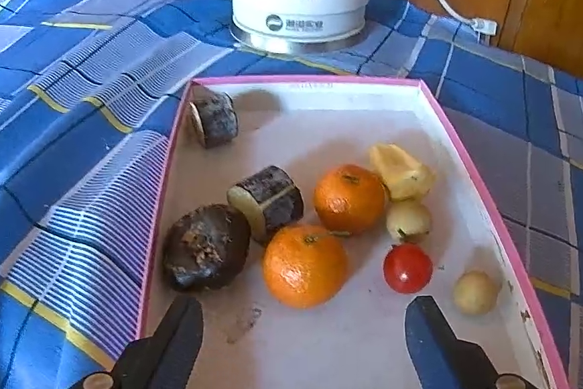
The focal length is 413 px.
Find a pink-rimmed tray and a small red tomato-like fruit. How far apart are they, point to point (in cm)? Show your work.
Pink-rimmed tray: at (495, 223), depth ≈ 21.9 cm
Small red tomato-like fruit: at (408, 267), depth ≈ 19.9 cm
Gap in the image plane ≈ 6.1 cm
Depth gap = 21.9 − 19.9 = 2.0 cm
Distance = √(gap in the image plane² + depth gap²) = √(6.1² + 2.0²) = 6.4 cm
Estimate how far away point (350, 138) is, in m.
0.304
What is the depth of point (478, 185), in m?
0.239
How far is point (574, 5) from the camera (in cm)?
41.9
